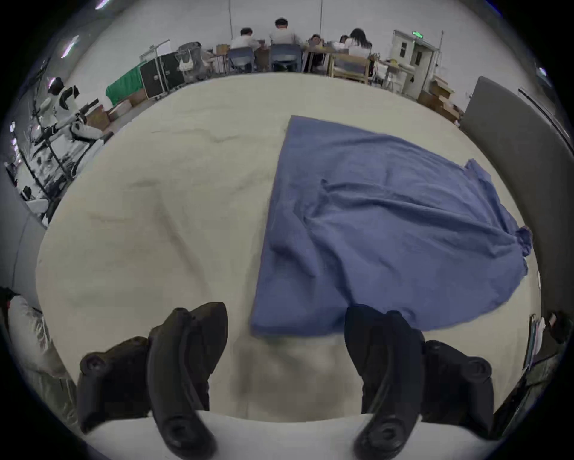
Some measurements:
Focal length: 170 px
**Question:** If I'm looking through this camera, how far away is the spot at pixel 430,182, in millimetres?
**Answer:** It's about 223 mm away.

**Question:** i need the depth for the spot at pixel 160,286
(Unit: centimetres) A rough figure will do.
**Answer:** About 13 cm.

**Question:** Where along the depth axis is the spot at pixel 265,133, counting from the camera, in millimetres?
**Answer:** 266 mm.

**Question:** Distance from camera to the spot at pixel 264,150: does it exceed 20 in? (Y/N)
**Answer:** N.

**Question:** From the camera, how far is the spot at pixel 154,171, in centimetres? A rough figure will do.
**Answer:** Around 22 cm.

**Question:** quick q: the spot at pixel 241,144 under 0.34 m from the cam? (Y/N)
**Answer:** Y.

